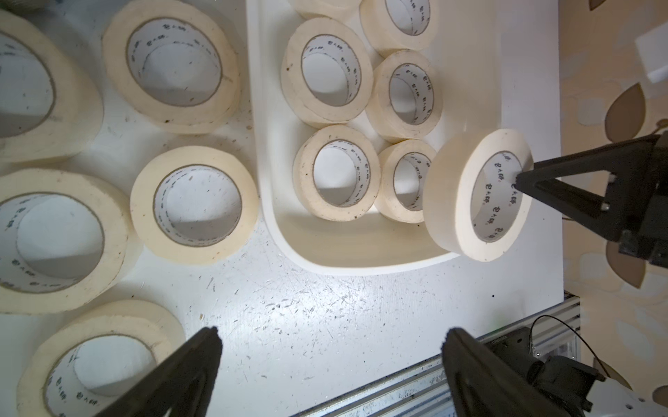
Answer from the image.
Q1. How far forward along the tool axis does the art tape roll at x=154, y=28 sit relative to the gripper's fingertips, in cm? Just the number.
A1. 21.6

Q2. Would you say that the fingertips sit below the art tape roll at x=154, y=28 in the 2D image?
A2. yes

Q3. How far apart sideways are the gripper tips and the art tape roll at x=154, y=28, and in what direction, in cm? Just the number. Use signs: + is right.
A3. -17.5

